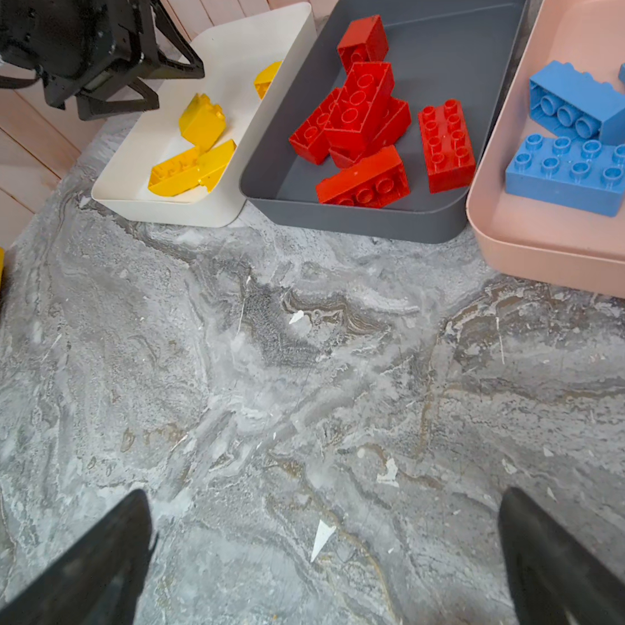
> To move the yellow lego at (201,121) closer to the middle of the picture, which way would it have to go, left or right?
A) left
B) right
B
> Measuring x from the photo's centre, increasing to the right, is the yellow lego at (201,121)'s horizontal error negative or positive?
A) negative
B) positive
A
